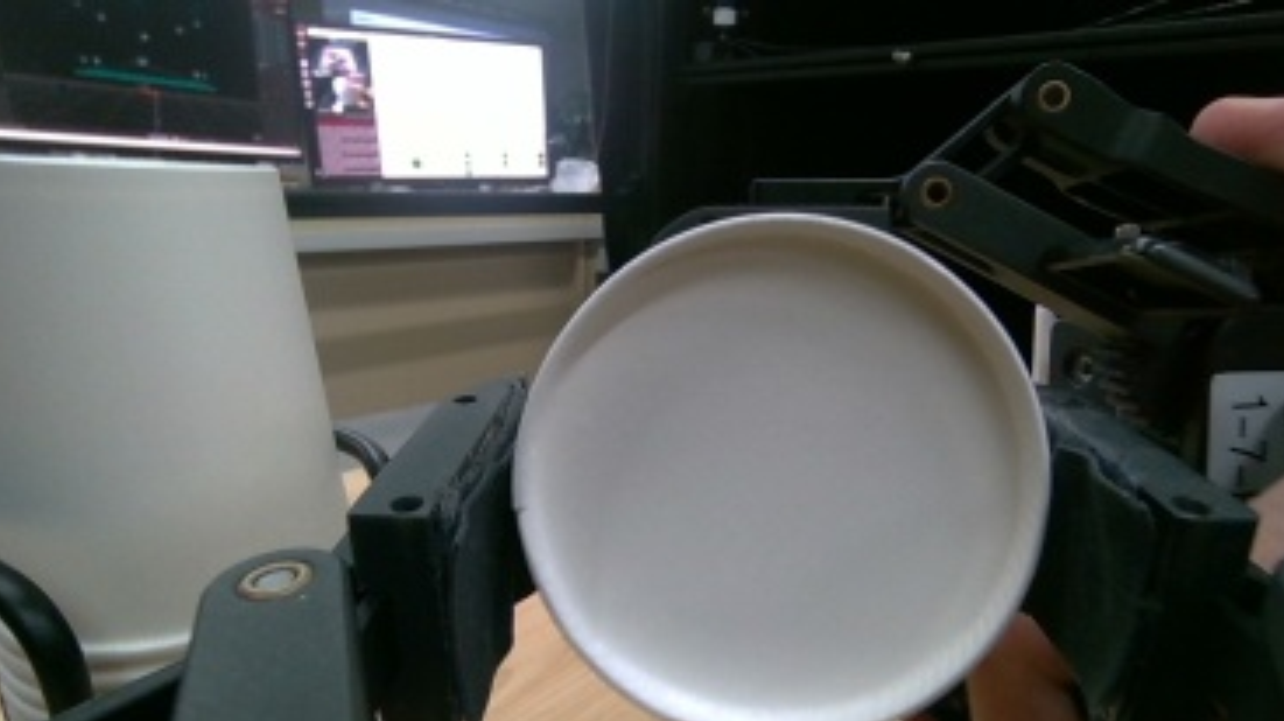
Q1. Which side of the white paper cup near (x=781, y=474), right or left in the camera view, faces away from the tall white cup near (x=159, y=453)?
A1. Right

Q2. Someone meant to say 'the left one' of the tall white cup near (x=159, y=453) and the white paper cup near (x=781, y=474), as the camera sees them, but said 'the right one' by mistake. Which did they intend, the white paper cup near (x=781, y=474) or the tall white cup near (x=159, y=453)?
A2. The tall white cup

